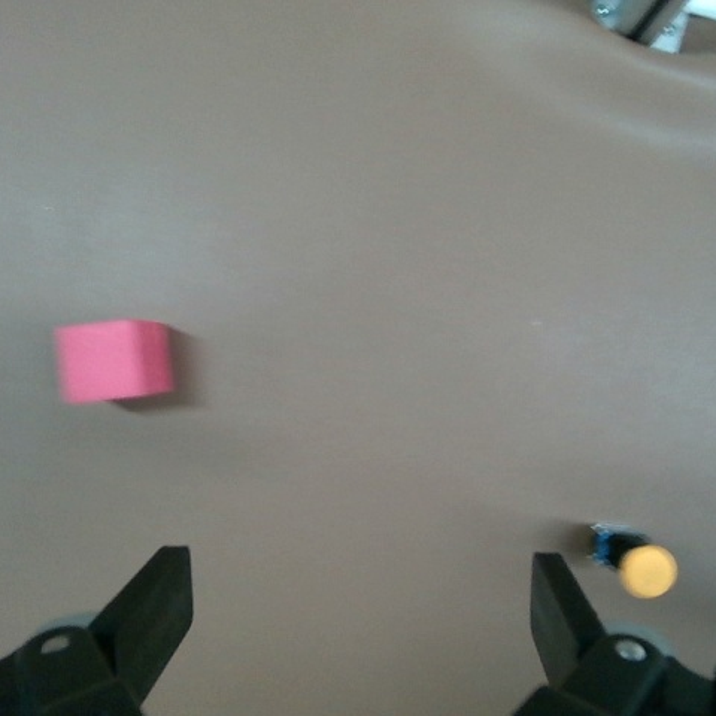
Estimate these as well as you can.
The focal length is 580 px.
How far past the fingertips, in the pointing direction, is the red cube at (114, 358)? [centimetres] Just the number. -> 27
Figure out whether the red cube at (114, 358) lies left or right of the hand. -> left
